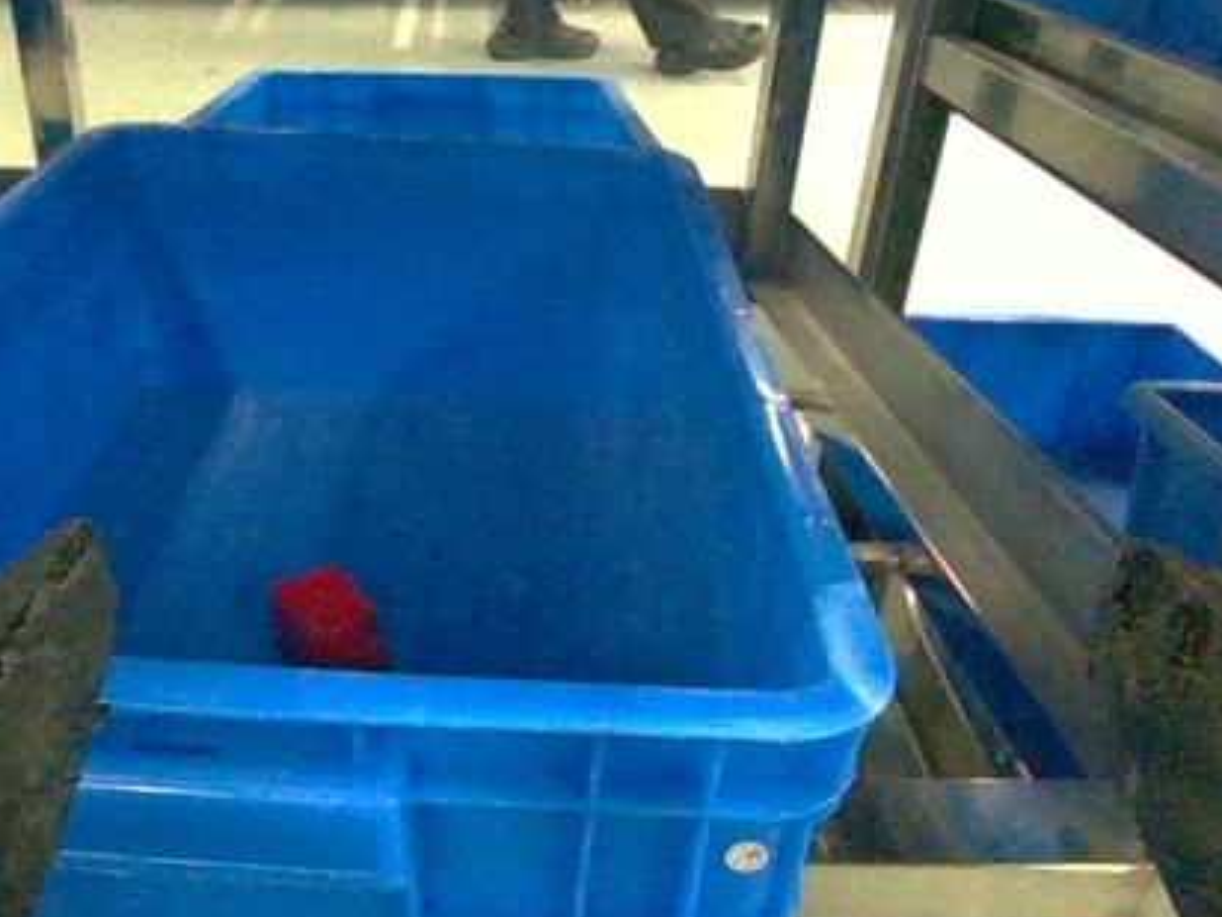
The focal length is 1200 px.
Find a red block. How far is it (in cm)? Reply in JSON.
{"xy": [330, 615], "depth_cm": 48.7}
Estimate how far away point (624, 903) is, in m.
0.284
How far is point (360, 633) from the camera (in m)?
0.486
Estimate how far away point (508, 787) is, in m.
0.260
